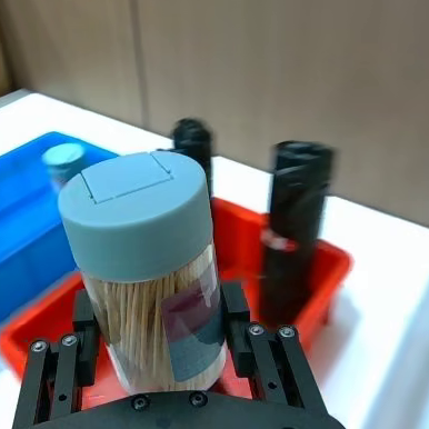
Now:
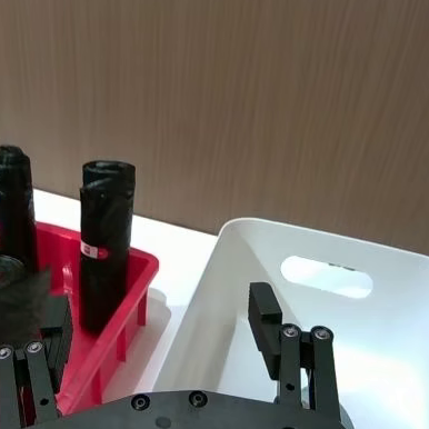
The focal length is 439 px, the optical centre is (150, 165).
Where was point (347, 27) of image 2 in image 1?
out of view
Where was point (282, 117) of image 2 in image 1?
out of view
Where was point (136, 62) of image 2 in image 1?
[337, 19]
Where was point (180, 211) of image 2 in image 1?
[377, 194]
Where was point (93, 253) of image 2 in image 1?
[279, 244]
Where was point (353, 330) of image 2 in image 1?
out of view
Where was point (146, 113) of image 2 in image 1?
[344, 79]
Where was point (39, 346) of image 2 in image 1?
on the gripper
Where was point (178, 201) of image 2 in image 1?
[375, 182]
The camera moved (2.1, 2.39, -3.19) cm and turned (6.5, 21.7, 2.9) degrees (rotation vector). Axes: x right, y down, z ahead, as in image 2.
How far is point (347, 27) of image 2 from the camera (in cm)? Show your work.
Same point in image 1: out of view, so can't triangulate
Depth ≈ 42.5 cm
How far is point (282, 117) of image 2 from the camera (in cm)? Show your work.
Same point in image 1: out of view, so can't triangulate
Depth ≈ 48.6 cm
